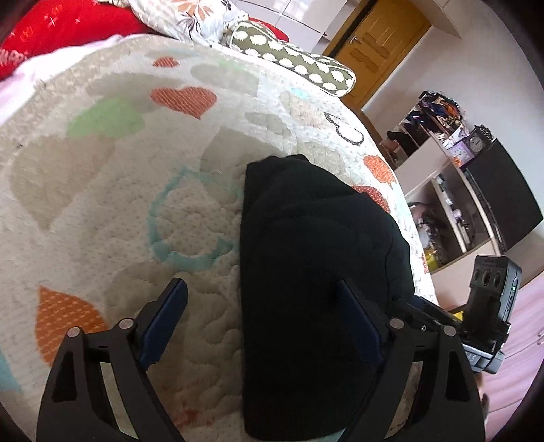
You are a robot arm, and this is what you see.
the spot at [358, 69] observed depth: 1.96 m
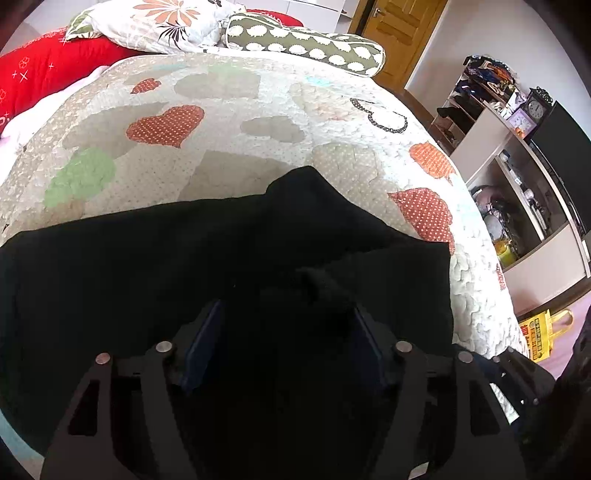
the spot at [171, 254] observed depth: 0.11 m
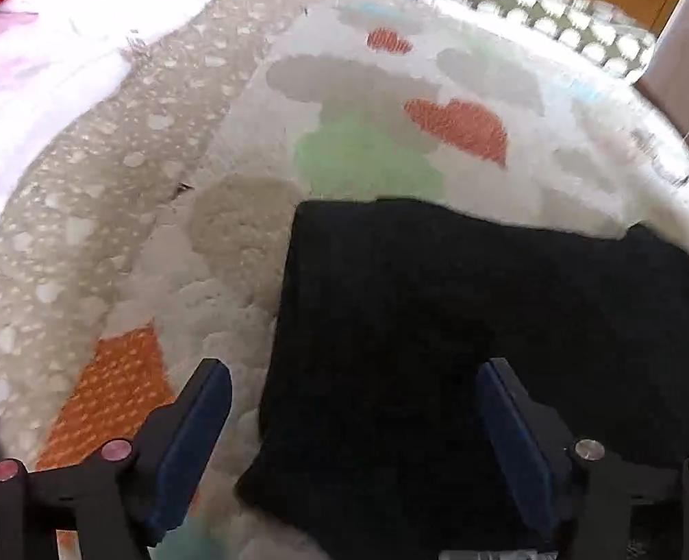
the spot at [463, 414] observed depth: 0.15 m
